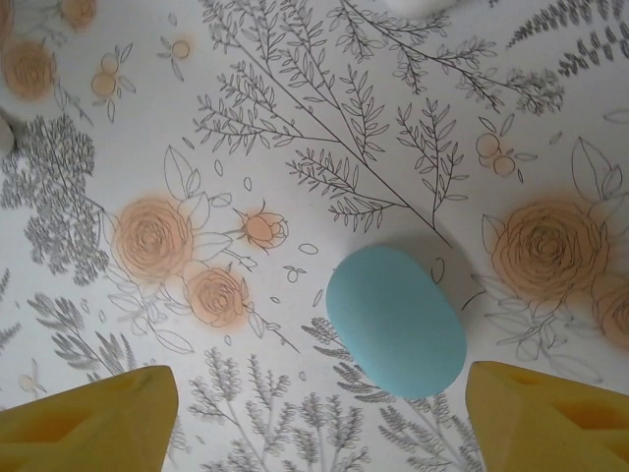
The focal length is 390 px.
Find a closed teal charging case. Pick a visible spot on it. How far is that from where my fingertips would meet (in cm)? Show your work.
Where the fingertips would meet: pixel (322, 382), depth ≈ 9.3 cm
Closed teal charging case: pixel (396, 320), depth ≈ 13.8 cm
Ahead = object depth − fingertip depth = 13.8 − 9.3 = 4.5 cm
Right of the fingertips ≈ 2.7 cm
Down from the fingertips ≈ -0.5 cm
Straight-line distance = √(ahead² + right² + down²) = √(4.5² + 2.7² + (-0.5)²) = 5.3 cm
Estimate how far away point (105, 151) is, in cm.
18.3
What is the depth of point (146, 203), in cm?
18.1
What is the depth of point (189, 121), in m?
0.18
